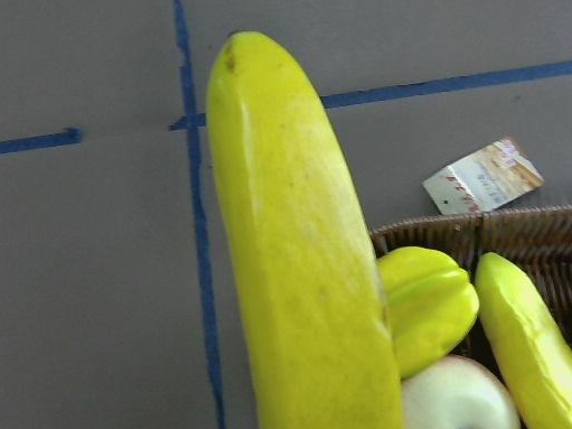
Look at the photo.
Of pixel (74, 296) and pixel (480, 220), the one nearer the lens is pixel (480, 220).
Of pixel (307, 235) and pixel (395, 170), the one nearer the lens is pixel (307, 235).
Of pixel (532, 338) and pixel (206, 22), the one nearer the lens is pixel (532, 338).
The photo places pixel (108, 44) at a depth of 0.416 metres.
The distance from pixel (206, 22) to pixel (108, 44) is 0.082 metres.
